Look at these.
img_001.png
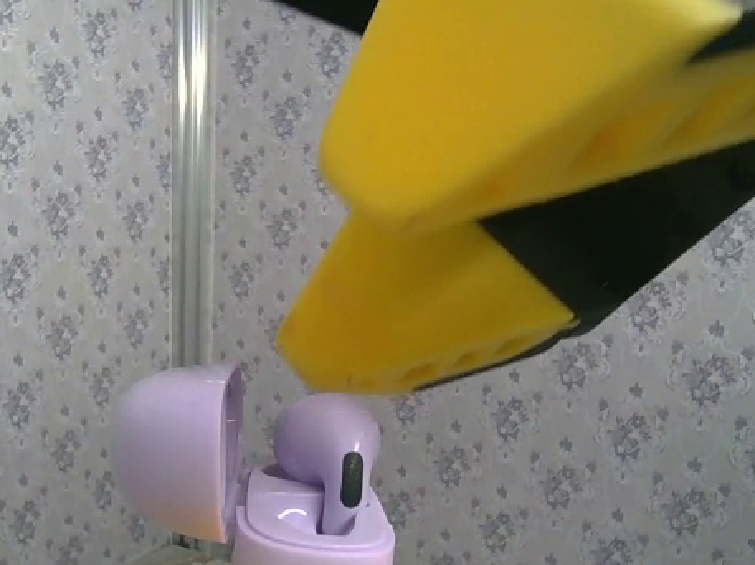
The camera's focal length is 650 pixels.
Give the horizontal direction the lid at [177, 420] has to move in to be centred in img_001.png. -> right
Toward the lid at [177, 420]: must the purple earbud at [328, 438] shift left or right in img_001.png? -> left
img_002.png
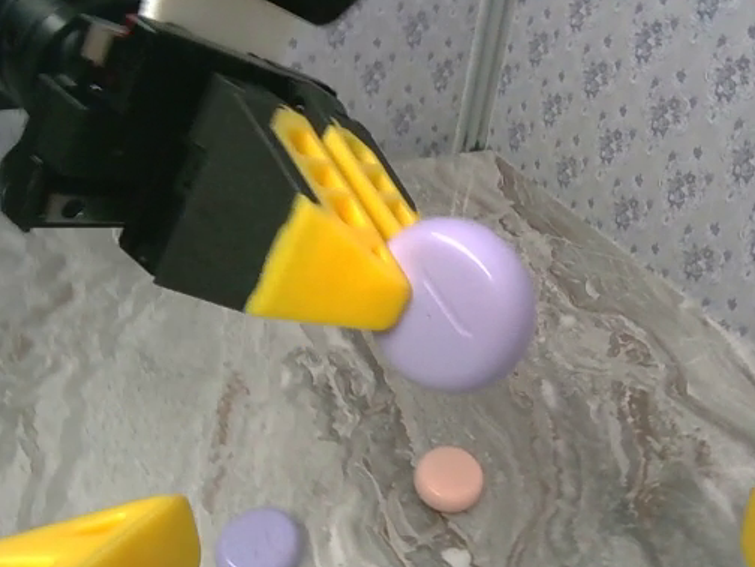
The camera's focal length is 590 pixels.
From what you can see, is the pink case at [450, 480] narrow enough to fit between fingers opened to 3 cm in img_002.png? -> no
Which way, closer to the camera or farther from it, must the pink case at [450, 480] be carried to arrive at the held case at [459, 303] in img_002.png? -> closer
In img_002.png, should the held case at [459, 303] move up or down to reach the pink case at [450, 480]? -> down
